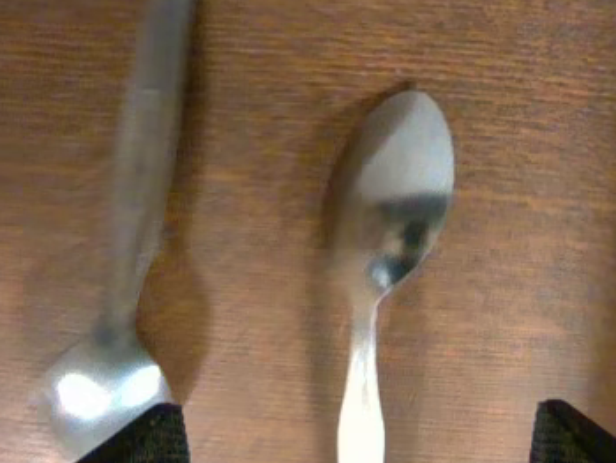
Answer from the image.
**how far the surface at (173, 60) from the surface at (212, 456)**
9.5 cm

**The surface at (279, 416) is how far from the camera?**
14.1 cm

**Is the surface at (299, 380) less than 19 cm from the camera?**
yes

**What is the direct line distance between the surface at (553, 30) and the surface at (62, 112)?**
10.8 cm

**Which of the surface at (583, 301) or the surface at (212, 456) is the shorter distance from the camera?**
the surface at (583, 301)

**What is the distance between the surface at (583, 301) and the surface at (299, 380), measured point to point?**
6.9 cm

**What's the depth to the surface at (62, 112)?**
13.3 cm

